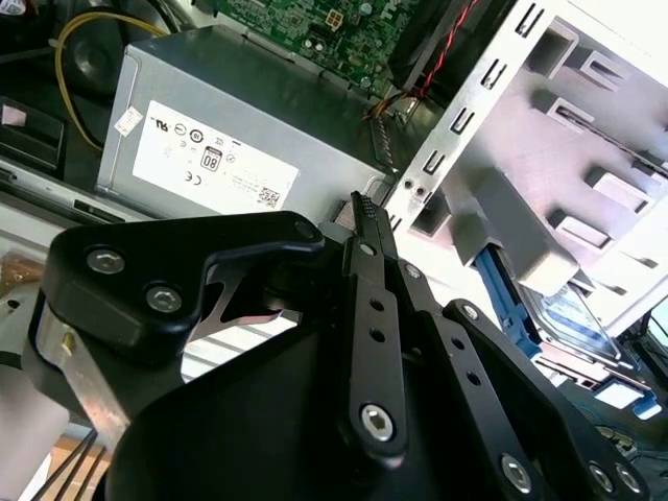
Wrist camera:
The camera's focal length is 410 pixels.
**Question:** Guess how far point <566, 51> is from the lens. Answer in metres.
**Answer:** 0.276 metres

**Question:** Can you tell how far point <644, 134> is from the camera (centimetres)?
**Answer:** 33.9 centimetres

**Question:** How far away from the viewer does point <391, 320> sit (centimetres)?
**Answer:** 9.1 centimetres

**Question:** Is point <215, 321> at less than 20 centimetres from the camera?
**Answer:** yes

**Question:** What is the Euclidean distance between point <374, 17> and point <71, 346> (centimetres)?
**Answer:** 29.6 centimetres

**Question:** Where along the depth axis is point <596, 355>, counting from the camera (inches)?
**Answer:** 11.1 inches

